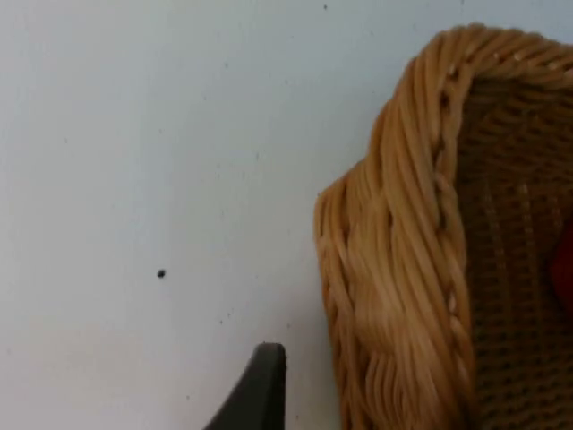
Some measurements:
Prompt: Next: the spot at pixel 70,243 or the spot at pixel 324,247, which is closer to the camera? Reply in plain English.
Response: The spot at pixel 70,243, by the look of it.

Prompt: How far would I have to move to get from the spot at pixel 70,243 to the spot at pixel 267,154 in a straight line, in mm? Reply in plain English.
Response: Somewhere around 67 millimetres.

Prompt: I'm wondering how far the spot at pixel 142,291 is from the spot at pixel 124,67. Use mm. Reply in plain English.
Response: That's roughly 64 millimetres.

Prompt: What's the depth to the spot at pixel 267,154, in mm? Reply in plain English.
Response: 181 millimetres or so.

Prompt: Looking at this photo, what's the depth of the spot at pixel 142,291, in mm? Reply in plain English.
Response: Close to 154 millimetres.

